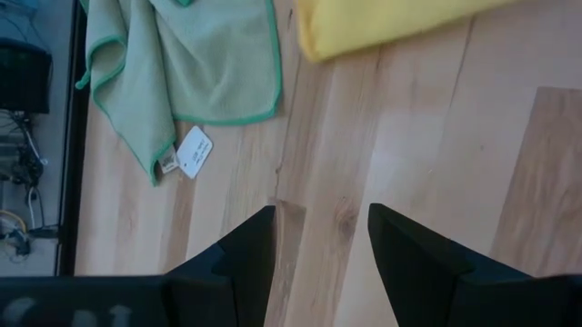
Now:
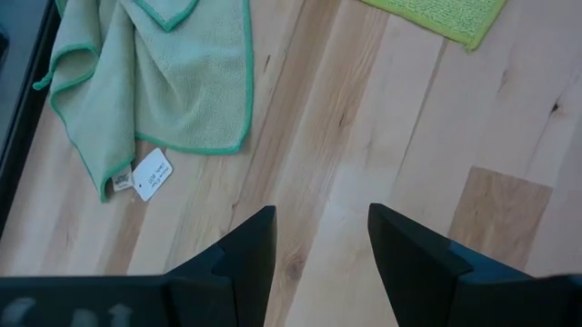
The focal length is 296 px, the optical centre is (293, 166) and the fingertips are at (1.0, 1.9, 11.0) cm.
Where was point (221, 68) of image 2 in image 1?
[244, 33]
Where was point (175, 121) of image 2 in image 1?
[208, 95]
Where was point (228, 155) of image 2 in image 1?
[264, 120]
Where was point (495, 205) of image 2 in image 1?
[572, 128]
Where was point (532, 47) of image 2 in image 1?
out of view
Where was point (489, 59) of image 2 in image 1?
out of view
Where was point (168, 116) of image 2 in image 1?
[200, 92]
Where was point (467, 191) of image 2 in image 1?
[535, 116]
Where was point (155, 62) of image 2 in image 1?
[179, 40]
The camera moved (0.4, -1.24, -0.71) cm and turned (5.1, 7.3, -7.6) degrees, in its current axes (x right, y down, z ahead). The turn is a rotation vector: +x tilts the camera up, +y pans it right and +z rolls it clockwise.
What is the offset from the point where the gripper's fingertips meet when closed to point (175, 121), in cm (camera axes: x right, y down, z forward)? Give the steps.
Match in image 1: (208, 95)
Lens distortion: small
With the camera's turn undone = (208, 95) rotated by (-5.1, -7.3, 7.6) degrees = (176, 107)
Shift in y = 107 − 121 = -14 px
Pixels from centre = 107 − 166 = -59 px
Depth = (focal length × move down − pixels from centre × move ahead) / shift = (296 × (-1.24) − (-59) × (-0.71)) / (-14) = (-367.04 − 41.89) / (-14) = -408.93 / (-14) = 29.2 cm
Right of the camera = (x − centre x) × depth / focal length = (175 − 293) × 29.2 / 296 = -11.6 cm
Down from the camera = (y − centre y) × depth / focal length = (121 − 166) × 29.2 / 296 = -4.4 cm
From the fingertips = (right, down, depth) − fingertips = (-11.6, -4.4, 29.2) − (1.0, 1.9, 11.0) = (-12.6, -6.3, 18.2) cm
Is that point where the fingertips would close? no
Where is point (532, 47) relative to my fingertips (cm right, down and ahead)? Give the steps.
Match in image 1: out of view, so can't triangulate
Depth ≈ 19.3 cm
Right of the camera ≈ 15.8 cm
Down from the camera ≈ -7.9 cm
From the fingertips = (right, down, depth) − fingertips = (15.8, -7.9, 19.3) − (1.0, 1.9, 11.0) = (14.8, -9.8, 8.3) cm
Is that point where the fingertips would close? no
